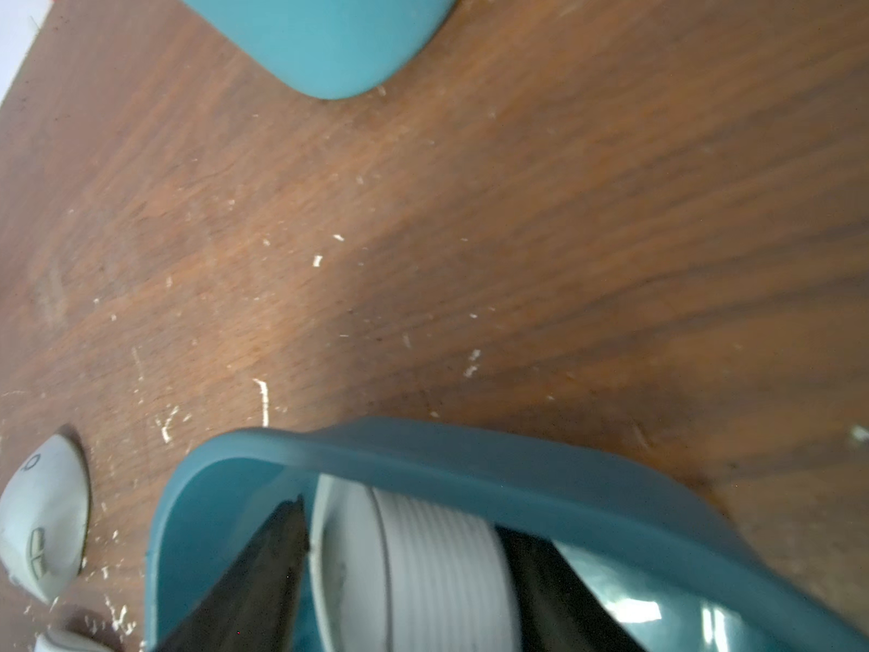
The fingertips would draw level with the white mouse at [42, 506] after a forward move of 9.8cm.
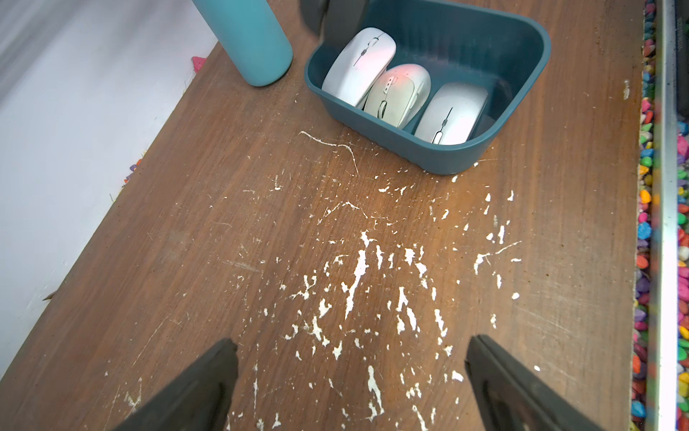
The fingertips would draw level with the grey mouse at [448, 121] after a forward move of 21.3cm.
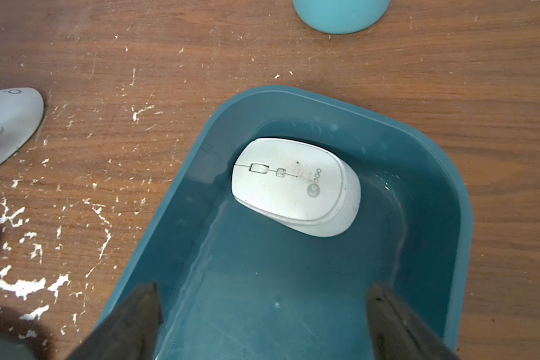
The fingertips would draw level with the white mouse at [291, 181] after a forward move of 10.8cm.
